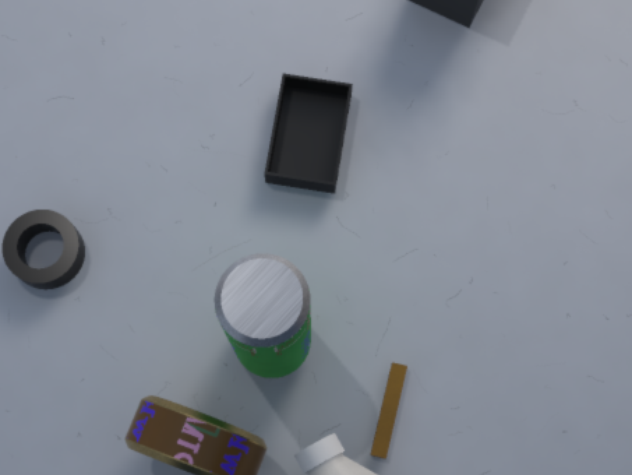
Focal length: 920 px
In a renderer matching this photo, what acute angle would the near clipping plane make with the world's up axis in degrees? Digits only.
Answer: 74
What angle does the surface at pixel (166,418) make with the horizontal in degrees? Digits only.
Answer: 24
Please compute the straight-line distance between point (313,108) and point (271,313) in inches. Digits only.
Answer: 8.8
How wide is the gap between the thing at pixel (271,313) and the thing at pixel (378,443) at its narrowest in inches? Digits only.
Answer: 2.2
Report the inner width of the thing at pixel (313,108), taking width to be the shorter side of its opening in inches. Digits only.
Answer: 1.8
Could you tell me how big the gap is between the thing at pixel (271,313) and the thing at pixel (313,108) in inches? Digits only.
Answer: 3.4
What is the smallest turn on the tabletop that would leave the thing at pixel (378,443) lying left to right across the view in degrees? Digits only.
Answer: 76
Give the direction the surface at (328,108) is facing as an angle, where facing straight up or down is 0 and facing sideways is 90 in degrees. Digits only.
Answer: 0
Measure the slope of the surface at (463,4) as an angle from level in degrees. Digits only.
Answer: 90
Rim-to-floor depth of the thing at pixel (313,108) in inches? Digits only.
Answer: 0.6
